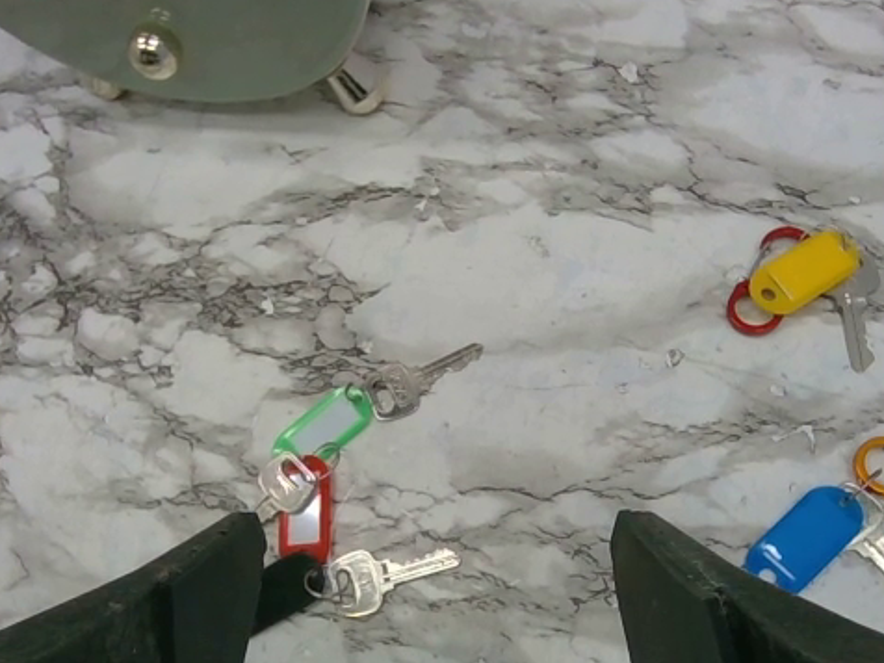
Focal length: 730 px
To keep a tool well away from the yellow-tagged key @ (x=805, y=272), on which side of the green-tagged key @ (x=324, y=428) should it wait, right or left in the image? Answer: Left.
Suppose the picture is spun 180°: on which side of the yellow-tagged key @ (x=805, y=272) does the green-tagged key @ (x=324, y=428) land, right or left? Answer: Right.
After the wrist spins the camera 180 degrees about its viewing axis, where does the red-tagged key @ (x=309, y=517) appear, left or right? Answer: Right.
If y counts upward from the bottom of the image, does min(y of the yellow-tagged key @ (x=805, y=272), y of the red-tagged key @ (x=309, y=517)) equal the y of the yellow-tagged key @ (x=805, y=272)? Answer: No.
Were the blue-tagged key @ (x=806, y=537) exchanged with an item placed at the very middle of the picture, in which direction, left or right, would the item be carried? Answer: Right.
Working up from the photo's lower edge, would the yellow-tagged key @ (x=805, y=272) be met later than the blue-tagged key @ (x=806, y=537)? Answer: Yes.
